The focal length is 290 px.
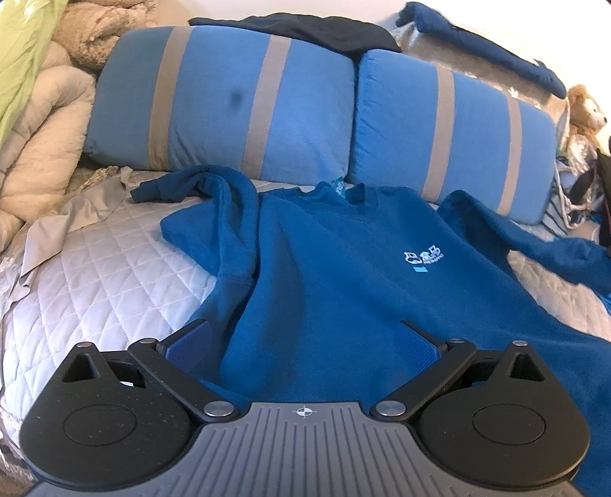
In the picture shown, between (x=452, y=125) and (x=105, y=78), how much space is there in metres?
0.739

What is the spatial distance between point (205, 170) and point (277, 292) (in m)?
0.297

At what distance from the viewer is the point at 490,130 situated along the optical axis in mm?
526

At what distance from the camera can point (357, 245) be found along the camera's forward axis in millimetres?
394

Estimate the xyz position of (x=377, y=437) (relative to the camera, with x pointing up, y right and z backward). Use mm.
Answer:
(-39, 15, -50)

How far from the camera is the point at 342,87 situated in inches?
20.95

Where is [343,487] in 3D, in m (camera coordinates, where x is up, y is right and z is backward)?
(-0.041, 0.007, -0.038)

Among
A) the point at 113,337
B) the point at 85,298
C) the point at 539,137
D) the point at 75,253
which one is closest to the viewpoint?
the point at 113,337

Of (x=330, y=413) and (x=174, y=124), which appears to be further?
(x=174, y=124)

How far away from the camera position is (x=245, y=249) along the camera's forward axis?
30.8 cm

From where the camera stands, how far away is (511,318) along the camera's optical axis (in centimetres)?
30.0

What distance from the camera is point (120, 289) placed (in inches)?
10.99

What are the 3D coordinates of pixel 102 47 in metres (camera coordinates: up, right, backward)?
(0.464, -0.462, -0.421)

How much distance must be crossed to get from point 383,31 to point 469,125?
30.2 centimetres

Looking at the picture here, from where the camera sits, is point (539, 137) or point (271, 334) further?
point (539, 137)

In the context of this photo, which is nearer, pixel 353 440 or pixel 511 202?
pixel 353 440

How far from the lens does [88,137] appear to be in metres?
0.436

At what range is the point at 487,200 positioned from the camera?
0.580 m

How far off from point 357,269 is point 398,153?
35.1 cm

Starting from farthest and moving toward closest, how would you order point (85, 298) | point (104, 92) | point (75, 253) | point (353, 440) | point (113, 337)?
point (104, 92) > point (75, 253) > point (85, 298) > point (113, 337) > point (353, 440)

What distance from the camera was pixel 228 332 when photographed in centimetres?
23.0

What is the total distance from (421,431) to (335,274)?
0.269m

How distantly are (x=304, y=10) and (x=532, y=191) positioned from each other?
2.669 feet
